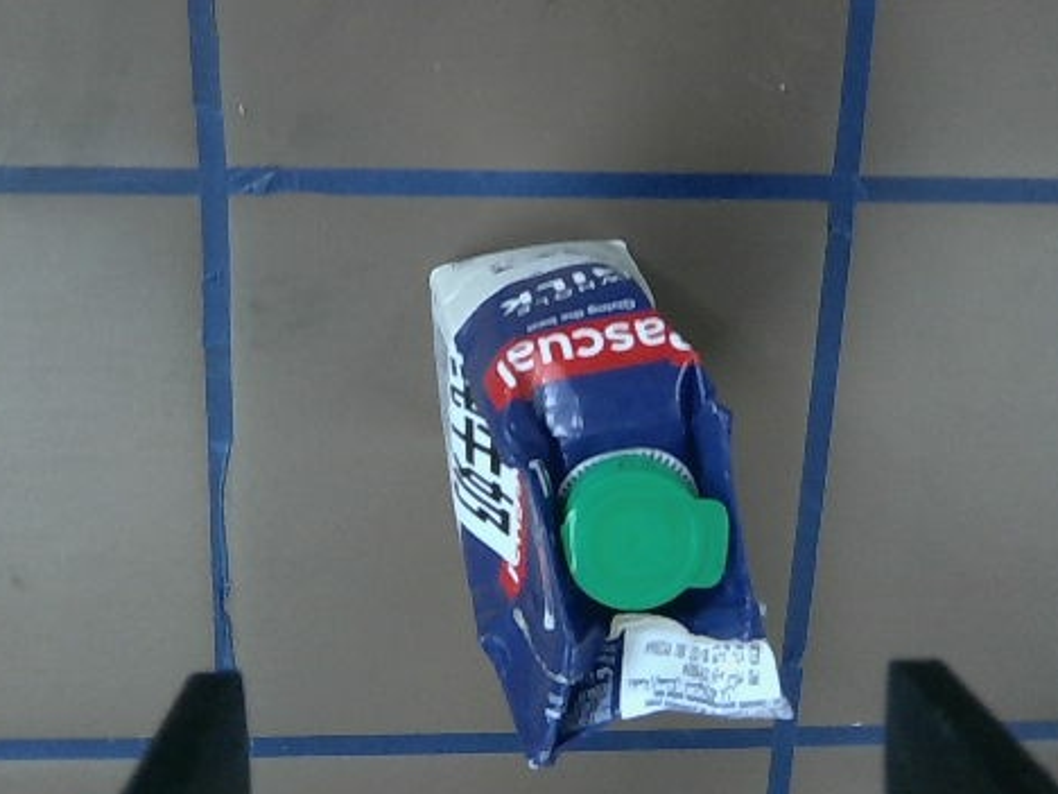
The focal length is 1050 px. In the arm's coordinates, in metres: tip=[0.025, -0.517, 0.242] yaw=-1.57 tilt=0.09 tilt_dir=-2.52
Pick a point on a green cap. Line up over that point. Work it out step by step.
Green cap: at (645, 539)
Spot straight below the gripper: (523, 529)
Gap right in the picture ≈ 0.025 m
Gap up in the picture ≈ -0.002 m
Picture right, in the arm's axes = (cos(yaw), sin(yaw)) = (cos(-1.57), sin(-1.57)) = (0.001, -1.000)
Picture up, in the arm's axes = (-sin(yaw), cos(yaw)) = (1.000, 0.001)
Move = gap right × picture right + gap up × picture up = 0.025 × (0.001, -1.000) + (-0.002) × (1.000, 0.001) = (-0.002, -0.025) m
New position = tip + move = (0.025, -0.517) + (-0.002, -0.025) = (0.023, -0.542) m
Distance to move = √((-0.002)² + (-0.025)²) = 0.025 m
Already lined up (within 0.02 m)? 0.025 ≥ 0.02, so no
